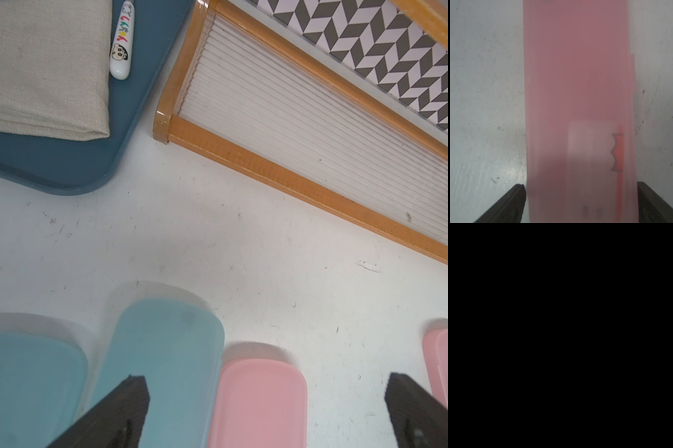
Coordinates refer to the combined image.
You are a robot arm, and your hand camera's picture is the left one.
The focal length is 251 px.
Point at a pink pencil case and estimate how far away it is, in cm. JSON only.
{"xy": [263, 402], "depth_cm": 20.6}
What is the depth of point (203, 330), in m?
0.20
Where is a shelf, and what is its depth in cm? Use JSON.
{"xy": [321, 125], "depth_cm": 32.9}
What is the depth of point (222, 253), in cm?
23.3
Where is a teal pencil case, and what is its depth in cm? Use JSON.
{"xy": [168, 348], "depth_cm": 18.8}
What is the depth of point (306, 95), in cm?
33.3
